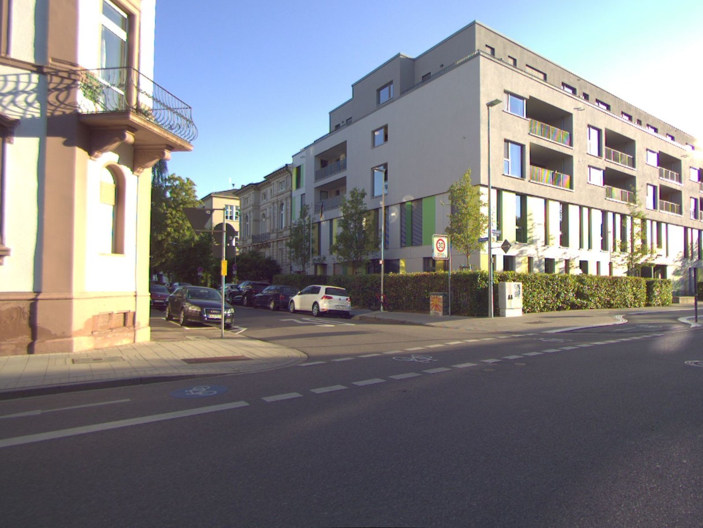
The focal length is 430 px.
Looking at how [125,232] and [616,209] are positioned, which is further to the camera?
[616,209]

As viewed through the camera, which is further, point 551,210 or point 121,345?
point 551,210

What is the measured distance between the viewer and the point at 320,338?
1114cm

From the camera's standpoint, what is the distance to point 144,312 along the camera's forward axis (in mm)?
11253

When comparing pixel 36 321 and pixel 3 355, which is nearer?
pixel 3 355

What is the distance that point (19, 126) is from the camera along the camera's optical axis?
8.76 meters

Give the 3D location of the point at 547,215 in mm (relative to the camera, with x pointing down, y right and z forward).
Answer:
(-3056, 12968, 27857)

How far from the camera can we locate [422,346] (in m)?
9.56

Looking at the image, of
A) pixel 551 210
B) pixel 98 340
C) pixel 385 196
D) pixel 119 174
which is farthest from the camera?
pixel 385 196

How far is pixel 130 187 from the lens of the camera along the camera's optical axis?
35.8 feet

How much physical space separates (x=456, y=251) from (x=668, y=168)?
28.1 meters

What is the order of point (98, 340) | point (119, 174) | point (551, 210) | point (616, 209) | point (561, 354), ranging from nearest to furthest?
point (561, 354) < point (98, 340) < point (119, 174) < point (551, 210) < point (616, 209)

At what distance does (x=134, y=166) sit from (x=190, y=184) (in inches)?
2367

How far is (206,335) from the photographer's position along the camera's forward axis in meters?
11.9

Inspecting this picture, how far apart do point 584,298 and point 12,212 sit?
77.2 ft

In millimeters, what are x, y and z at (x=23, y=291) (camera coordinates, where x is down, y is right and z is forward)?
(522, -6290, 8718)

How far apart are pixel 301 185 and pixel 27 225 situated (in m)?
34.5

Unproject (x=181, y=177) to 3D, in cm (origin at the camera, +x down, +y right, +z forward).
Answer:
(-1282, -2599, 6832)

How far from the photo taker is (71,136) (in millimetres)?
9262

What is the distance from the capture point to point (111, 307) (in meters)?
10.2

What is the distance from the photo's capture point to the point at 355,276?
25.2 metres

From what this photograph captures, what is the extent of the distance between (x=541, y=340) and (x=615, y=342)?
1546 mm

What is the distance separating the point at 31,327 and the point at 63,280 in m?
1.00
